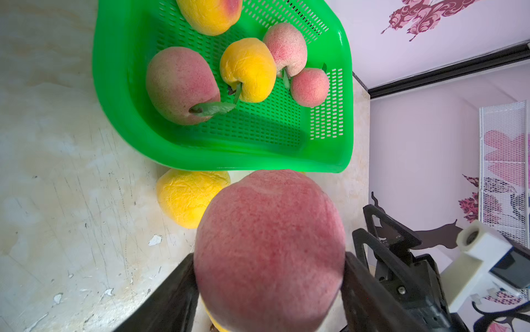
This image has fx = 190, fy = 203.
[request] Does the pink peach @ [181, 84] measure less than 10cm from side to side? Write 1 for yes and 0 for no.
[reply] 1
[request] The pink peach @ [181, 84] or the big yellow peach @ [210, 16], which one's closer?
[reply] I'd say the pink peach.
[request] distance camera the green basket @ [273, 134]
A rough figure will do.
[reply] I'd say 14in.
